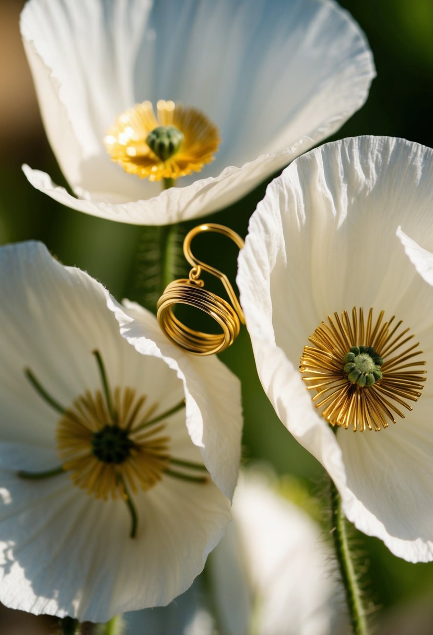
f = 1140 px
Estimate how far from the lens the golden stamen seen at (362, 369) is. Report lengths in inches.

The golden stamen seen at (362, 369) is at a depth of 9.1 in.

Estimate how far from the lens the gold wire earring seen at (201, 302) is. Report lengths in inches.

The gold wire earring seen at (201, 302) is at a depth of 8.9 in.

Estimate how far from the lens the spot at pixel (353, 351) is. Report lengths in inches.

The spot at pixel (353, 351) is at a depth of 9.2 in.

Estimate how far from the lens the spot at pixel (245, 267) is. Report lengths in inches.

The spot at pixel (245, 267) is at a depth of 8.2 in.

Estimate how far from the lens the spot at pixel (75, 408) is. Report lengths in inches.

The spot at pixel (75, 408) is at a depth of 10.2 in.

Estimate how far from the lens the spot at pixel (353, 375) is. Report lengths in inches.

The spot at pixel (353, 375) is at a depth of 9.1 in.

